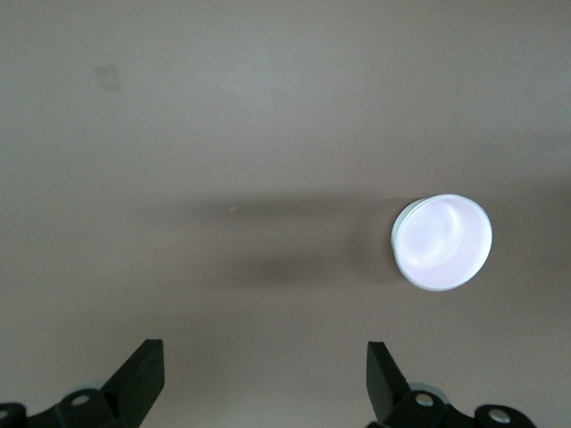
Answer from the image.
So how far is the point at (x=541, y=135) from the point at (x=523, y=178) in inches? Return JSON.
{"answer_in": 2.3}
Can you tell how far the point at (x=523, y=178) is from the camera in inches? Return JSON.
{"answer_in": 18.1}
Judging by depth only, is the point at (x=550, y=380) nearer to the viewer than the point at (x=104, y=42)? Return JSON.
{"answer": false}
